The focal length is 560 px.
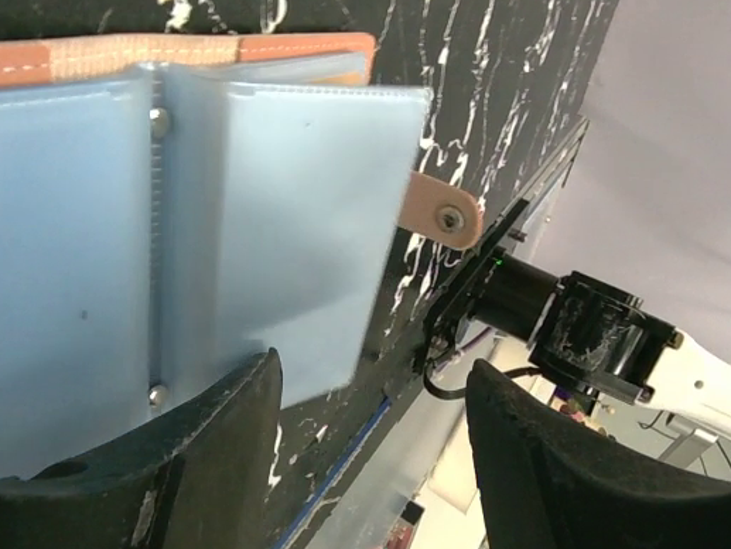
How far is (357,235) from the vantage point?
149mm

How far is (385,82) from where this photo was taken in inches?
7.47

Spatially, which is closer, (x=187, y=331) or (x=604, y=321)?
(x=187, y=331)

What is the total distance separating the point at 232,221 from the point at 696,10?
1.915 ft

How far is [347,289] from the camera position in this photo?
160 millimetres

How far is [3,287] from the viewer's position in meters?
0.088

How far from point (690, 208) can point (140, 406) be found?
2.177 ft

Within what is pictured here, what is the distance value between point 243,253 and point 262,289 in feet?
0.042

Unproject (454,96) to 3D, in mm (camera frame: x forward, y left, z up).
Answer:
(253, -40, 80)

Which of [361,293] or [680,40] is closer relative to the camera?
[361,293]

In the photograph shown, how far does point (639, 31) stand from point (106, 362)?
0.615 meters

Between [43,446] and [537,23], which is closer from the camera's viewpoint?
[43,446]

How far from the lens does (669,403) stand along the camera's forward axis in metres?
0.402

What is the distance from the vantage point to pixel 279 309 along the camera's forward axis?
143 mm

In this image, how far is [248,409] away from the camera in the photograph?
11.3 cm

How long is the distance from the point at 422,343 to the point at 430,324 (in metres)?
0.021

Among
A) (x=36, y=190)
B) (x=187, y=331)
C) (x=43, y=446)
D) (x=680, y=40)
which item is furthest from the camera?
(x=680, y=40)

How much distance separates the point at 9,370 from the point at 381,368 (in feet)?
0.866

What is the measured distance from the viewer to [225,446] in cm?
9.7

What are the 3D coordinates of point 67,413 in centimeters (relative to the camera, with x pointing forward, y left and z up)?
(11.1, 6.0, -2.8)

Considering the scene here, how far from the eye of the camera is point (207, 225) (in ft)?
0.384

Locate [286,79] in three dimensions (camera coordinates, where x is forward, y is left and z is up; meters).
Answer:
(0.131, 0.018, 0.045)

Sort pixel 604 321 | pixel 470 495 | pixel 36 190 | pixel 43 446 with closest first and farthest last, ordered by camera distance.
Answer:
pixel 36 190, pixel 43 446, pixel 604 321, pixel 470 495
